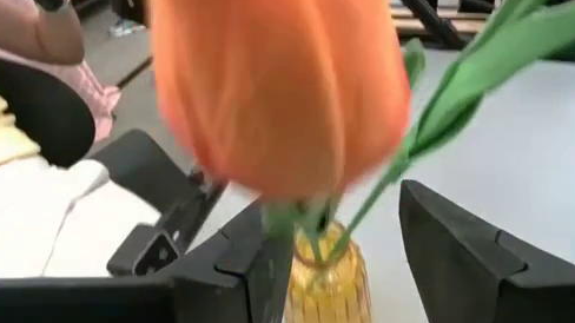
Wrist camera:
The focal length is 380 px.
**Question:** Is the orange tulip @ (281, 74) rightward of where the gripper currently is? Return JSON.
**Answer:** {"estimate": false}

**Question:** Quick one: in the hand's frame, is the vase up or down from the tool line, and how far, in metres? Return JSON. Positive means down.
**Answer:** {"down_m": 0.11}

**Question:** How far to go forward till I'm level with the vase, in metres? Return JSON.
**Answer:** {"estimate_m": 0.08}

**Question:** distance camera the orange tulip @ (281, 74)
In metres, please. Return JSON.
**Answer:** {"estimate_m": 0.06}

